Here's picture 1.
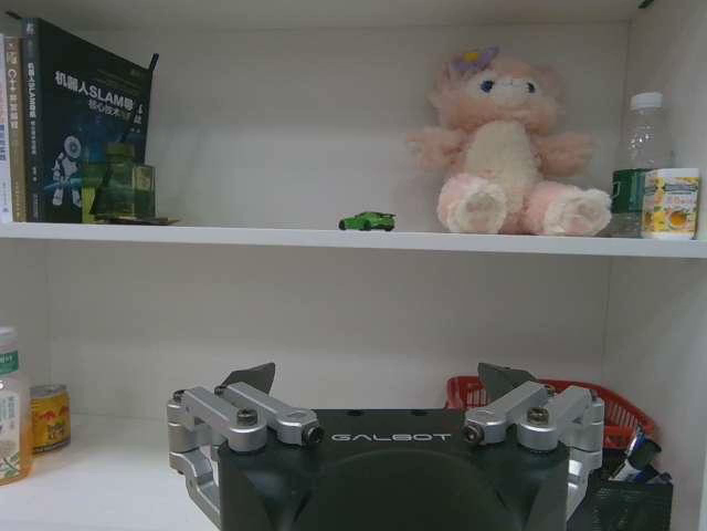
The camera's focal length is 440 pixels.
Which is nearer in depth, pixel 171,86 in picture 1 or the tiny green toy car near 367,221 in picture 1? tiny green toy car near 367,221 in picture 1
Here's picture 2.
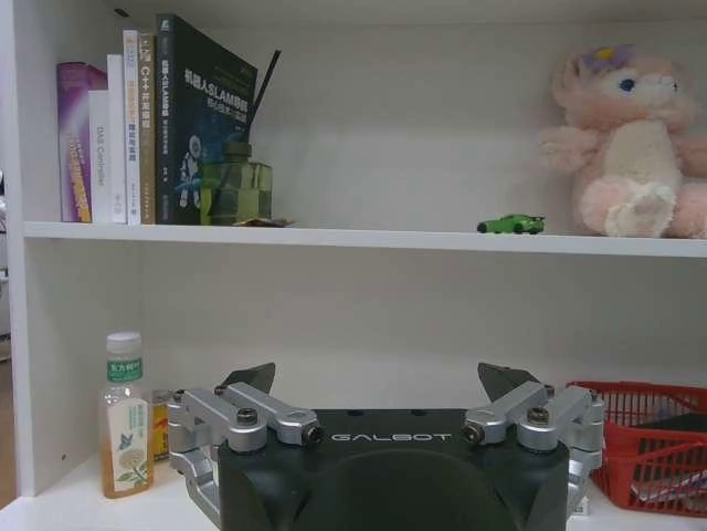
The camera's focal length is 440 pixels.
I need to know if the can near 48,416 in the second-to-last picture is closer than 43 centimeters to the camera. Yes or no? no
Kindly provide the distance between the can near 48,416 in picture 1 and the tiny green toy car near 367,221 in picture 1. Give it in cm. 55.7
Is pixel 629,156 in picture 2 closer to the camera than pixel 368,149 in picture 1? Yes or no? yes
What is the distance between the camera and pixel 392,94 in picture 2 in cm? 68.7
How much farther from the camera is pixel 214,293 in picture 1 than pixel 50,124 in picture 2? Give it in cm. 20.1
